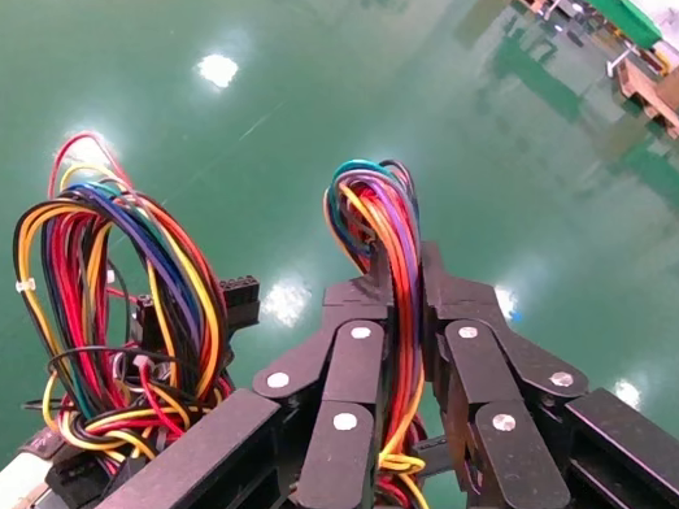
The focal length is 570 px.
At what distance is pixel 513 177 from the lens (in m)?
2.645

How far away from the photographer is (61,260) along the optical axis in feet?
0.657

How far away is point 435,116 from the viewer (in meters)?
2.616

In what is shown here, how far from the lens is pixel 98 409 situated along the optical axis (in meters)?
0.191

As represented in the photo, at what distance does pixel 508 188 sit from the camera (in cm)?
254.7

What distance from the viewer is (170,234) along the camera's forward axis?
0.185 m

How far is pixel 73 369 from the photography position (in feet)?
0.636
